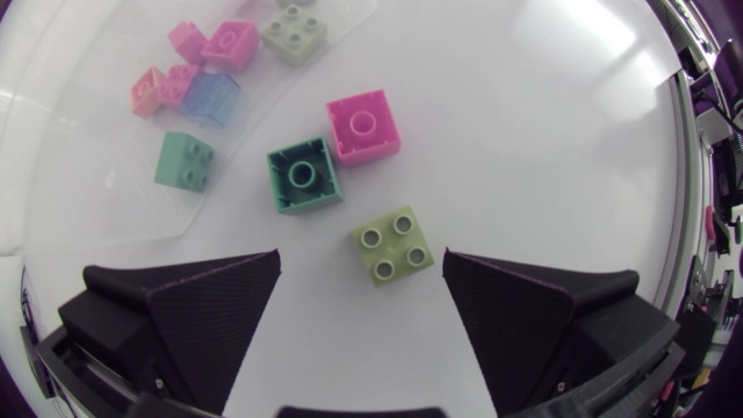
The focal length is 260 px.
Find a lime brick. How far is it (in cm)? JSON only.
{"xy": [395, 243], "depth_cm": 12.1}
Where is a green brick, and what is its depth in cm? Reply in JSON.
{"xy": [304, 175], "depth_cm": 13.4}
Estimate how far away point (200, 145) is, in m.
0.14
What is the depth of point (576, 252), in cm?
12.8
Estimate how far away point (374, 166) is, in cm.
14.6
